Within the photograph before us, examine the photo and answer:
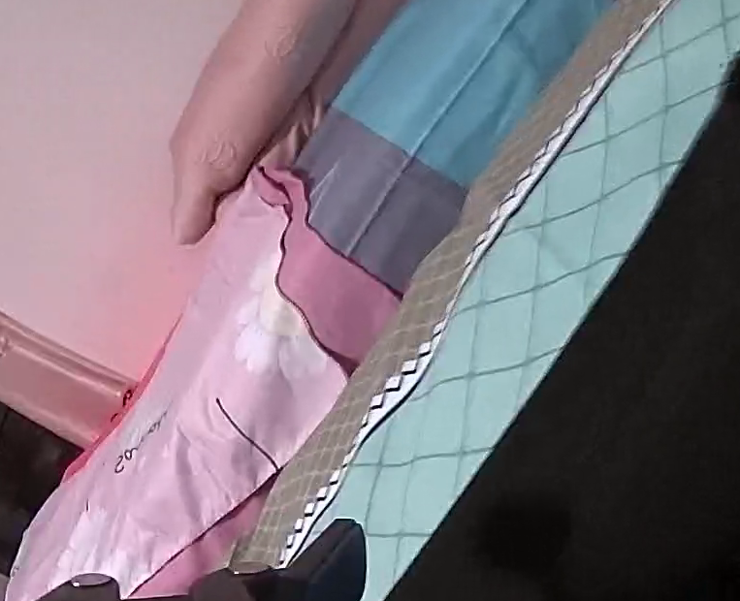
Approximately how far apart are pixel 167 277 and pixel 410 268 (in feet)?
2.551

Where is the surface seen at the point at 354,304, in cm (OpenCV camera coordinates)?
(-1.6, 0.4, 75.0)

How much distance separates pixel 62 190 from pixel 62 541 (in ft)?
2.086

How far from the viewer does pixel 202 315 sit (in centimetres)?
95.4

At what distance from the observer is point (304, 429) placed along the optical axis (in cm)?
77.4

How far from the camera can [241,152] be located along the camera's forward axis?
1029mm

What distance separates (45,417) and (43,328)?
0.216 meters

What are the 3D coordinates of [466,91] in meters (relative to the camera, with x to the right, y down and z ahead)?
(0.089, -0.205, 0.696)

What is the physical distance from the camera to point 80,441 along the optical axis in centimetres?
150.9

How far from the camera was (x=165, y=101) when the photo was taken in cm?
125.9

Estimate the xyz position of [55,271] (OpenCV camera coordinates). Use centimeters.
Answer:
(-62.8, -6.6, 137.3)

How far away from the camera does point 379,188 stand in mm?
727

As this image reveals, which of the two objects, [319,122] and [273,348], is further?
[319,122]

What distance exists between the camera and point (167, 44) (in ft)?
4.003

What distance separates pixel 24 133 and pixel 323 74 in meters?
0.637

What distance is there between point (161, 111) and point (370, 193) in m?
0.699

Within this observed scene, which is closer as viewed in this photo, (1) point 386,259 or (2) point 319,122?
(1) point 386,259

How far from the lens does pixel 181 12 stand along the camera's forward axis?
1.199 m

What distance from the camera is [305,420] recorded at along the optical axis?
2.534 feet

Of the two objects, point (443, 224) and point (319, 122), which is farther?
point (319, 122)

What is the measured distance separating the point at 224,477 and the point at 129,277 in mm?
724
